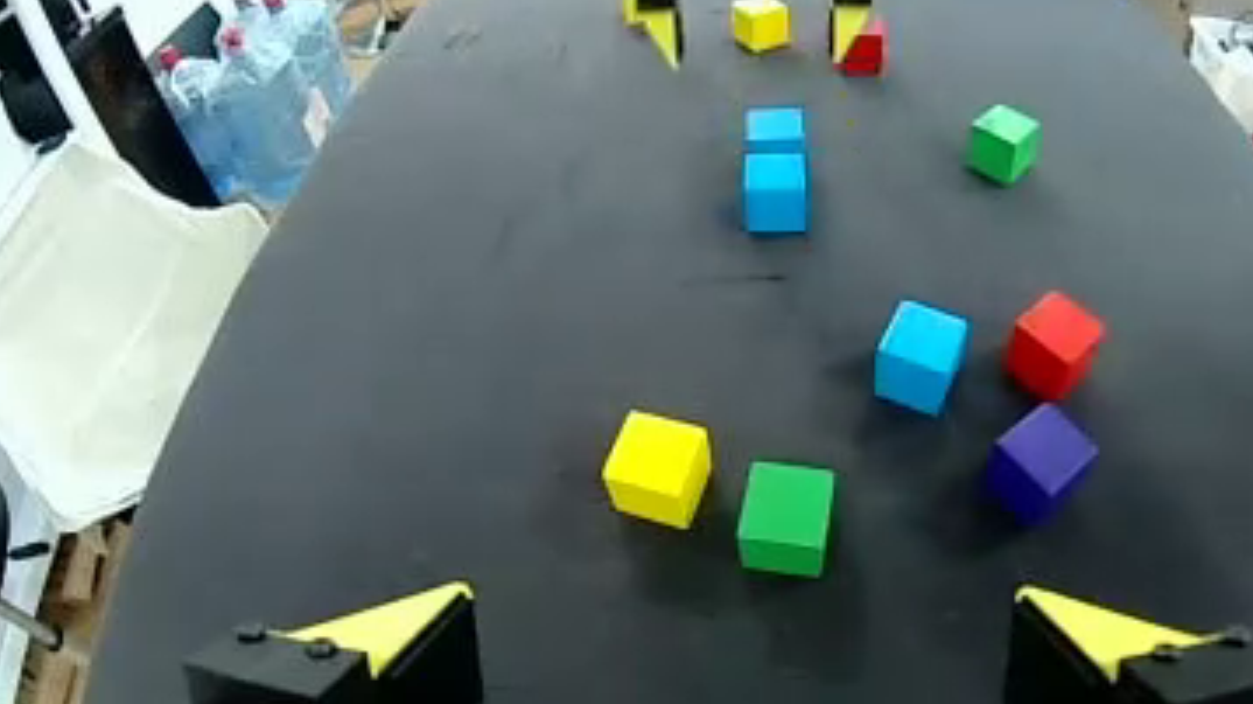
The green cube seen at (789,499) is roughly 0.029 metres across.
